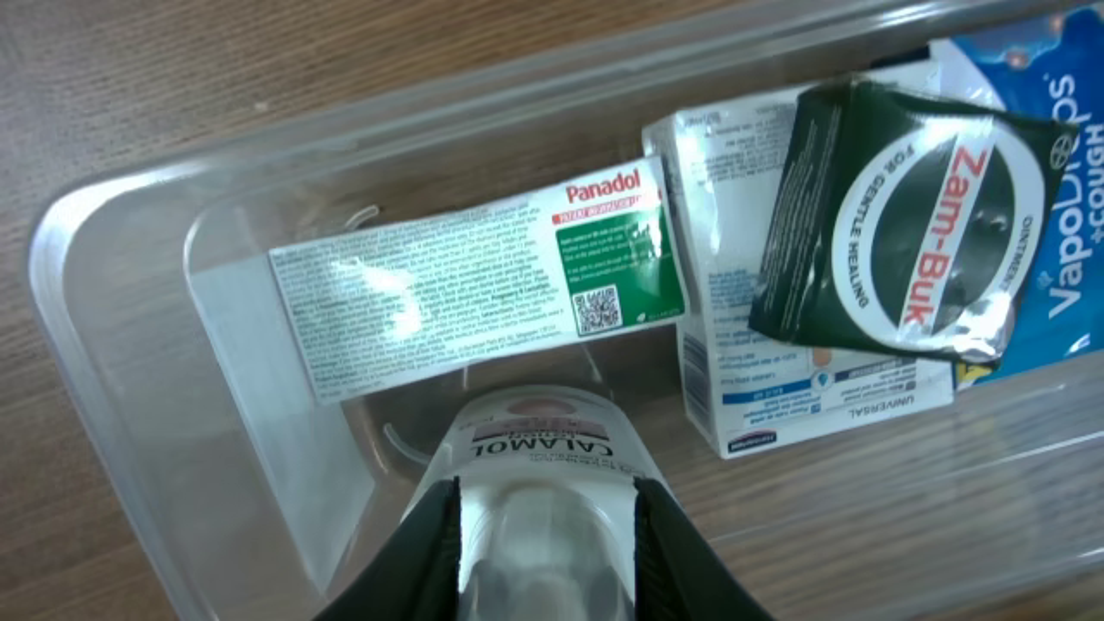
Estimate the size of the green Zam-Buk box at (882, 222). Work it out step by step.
True size ≈ 6.7 cm
Edges: (778, 199), (1032, 256)
Apparent size = sqrt((1032 - 778)^2 + (256 - 199)^2) = 260 px
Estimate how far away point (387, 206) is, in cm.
19.2
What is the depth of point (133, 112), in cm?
18.0
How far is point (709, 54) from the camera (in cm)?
18.9
